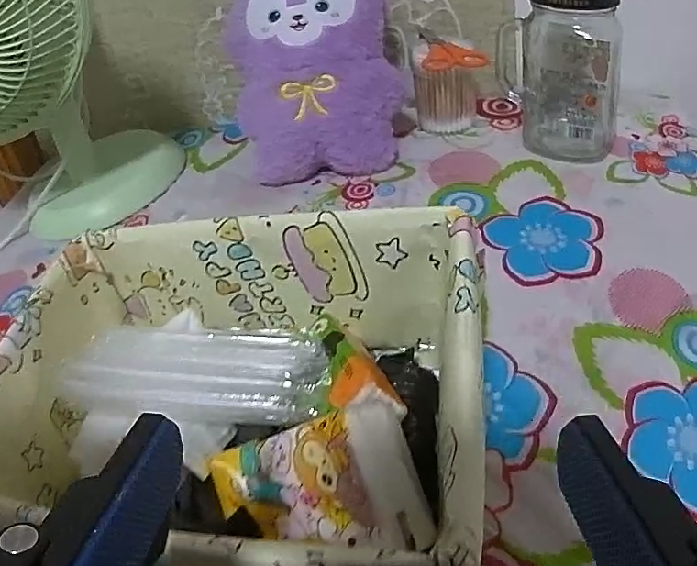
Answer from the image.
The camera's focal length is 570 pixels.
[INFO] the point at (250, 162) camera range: 49.4 cm
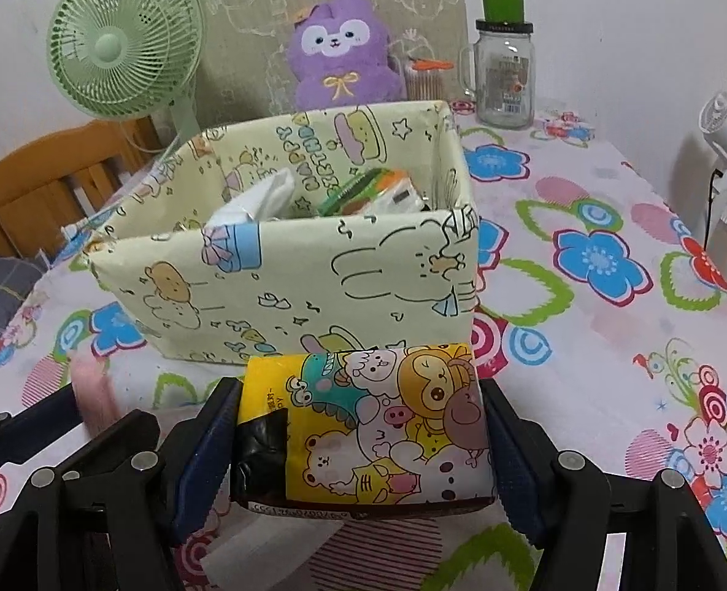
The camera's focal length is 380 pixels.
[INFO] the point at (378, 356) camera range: 10.7 cm
